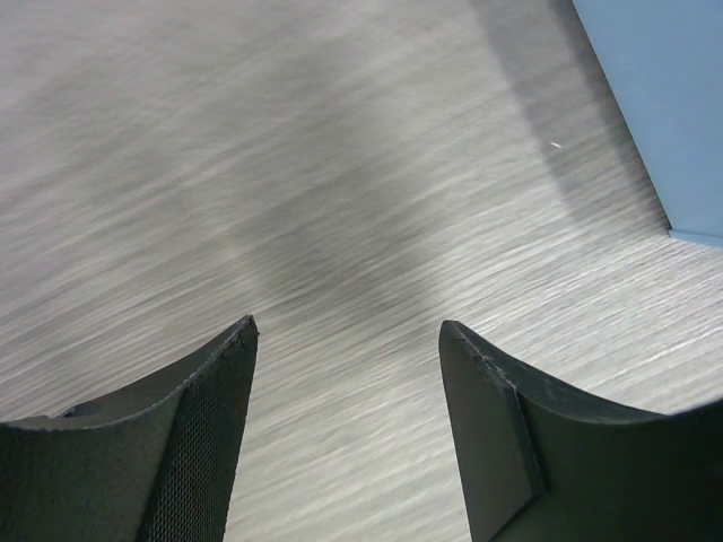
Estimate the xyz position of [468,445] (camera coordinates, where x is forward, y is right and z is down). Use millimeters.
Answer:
(114, 27, 44)

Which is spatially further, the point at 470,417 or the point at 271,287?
the point at 271,287

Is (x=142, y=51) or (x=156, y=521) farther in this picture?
(x=142, y=51)

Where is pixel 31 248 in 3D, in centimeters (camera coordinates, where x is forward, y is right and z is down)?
(19.4, -14.6, -1.1)

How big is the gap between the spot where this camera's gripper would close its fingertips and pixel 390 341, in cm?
5.2

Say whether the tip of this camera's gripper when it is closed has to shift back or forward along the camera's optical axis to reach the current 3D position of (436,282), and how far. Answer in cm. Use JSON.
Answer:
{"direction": "forward", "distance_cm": 4.3}

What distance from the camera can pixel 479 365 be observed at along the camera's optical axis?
4.09 inches

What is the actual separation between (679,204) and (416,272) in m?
0.10

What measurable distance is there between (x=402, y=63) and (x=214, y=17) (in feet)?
0.26

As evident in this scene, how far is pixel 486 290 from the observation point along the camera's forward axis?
19.3 centimetres

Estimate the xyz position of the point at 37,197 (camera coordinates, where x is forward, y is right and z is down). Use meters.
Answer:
(0.189, -0.140, -0.033)

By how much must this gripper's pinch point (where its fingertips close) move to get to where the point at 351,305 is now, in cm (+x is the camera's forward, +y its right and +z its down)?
(4.6, -0.1, -0.4)

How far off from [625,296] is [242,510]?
0.669 feet

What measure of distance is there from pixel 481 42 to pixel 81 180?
17.6 cm

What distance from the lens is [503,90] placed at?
0.18 meters

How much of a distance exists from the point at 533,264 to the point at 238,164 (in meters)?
0.13

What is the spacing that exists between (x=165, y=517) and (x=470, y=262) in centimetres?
14.8

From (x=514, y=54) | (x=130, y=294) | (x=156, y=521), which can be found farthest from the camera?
(x=130, y=294)

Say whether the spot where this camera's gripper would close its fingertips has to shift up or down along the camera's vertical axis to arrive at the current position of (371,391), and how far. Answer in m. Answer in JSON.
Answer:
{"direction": "down", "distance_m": 0.035}

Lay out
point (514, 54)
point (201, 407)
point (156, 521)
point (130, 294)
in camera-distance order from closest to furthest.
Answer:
1. point (156, 521)
2. point (201, 407)
3. point (514, 54)
4. point (130, 294)

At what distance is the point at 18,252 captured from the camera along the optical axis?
0.19 m

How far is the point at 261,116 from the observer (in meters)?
0.18

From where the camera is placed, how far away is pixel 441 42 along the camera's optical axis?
0.18 metres

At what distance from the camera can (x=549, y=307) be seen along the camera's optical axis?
193 mm

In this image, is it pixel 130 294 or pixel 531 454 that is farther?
pixel 130 294

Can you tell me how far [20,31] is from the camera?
7.01 inches

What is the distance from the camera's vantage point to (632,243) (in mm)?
188
